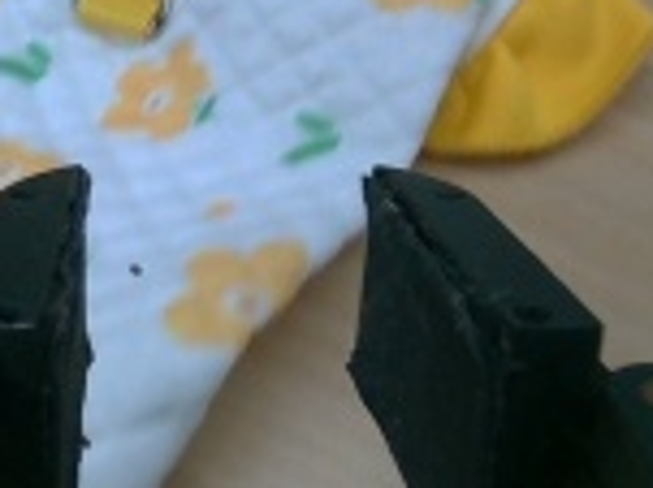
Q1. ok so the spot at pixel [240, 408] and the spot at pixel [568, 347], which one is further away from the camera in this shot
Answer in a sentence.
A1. I'd go with the spot at pixel [240, 408].

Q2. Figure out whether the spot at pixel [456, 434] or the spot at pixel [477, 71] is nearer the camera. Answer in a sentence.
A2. It's the spot at pixel [456, 434].

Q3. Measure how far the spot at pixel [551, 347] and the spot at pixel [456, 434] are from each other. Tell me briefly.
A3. Approximately 1.2 cm.

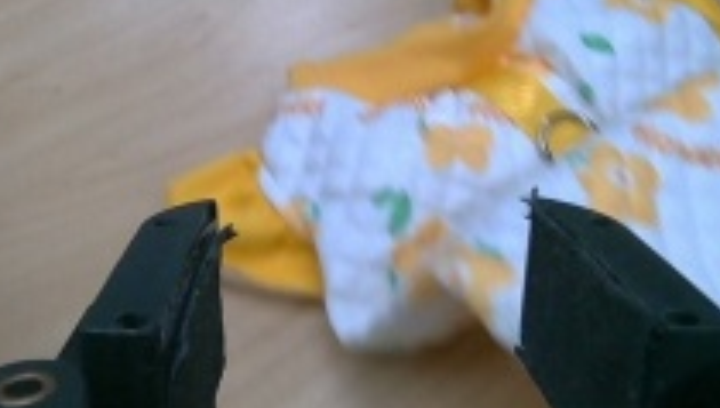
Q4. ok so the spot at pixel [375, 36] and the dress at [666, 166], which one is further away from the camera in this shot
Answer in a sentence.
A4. I'd go with the spot at pixel [375, 36].

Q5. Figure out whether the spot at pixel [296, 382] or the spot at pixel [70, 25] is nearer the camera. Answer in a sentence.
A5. It's the spot at pixel [296, 382].

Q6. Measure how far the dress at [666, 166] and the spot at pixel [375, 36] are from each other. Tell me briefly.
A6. Approximately 14.6 cm.

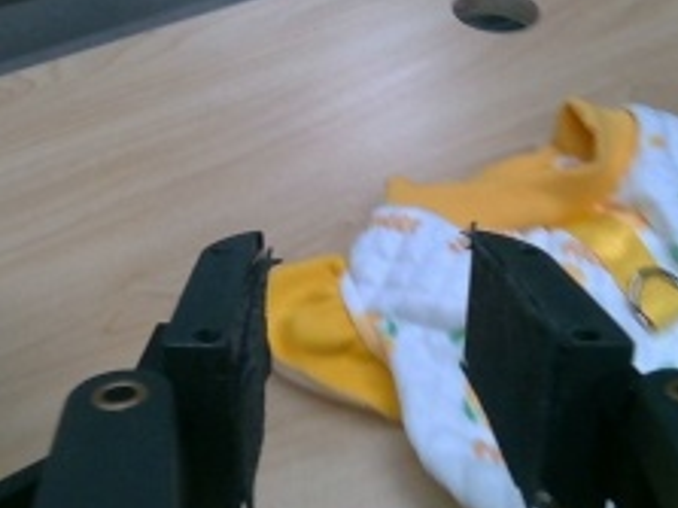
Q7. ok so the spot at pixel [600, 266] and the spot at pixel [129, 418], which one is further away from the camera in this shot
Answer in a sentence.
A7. I'd go with the spot at pixel [600, 266].

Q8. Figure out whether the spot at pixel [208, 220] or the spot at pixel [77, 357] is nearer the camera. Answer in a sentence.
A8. It's the spot at pixel [77, 357].

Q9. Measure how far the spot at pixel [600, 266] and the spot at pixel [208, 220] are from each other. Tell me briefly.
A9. Approximately 15.2 cm.

